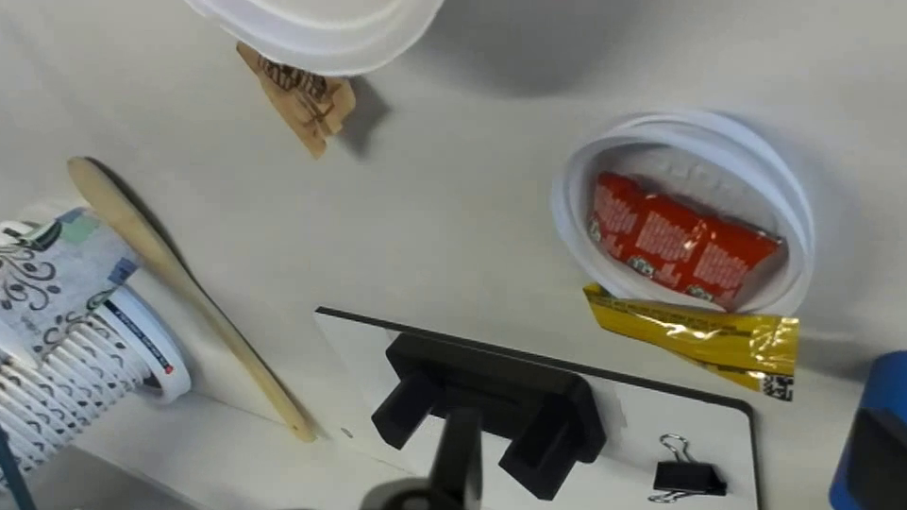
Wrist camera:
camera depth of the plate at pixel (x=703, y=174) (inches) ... 9
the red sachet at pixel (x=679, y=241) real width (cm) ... 3
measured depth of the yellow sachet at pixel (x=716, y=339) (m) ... 0.26
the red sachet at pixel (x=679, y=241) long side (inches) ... 3
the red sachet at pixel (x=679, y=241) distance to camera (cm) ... 24
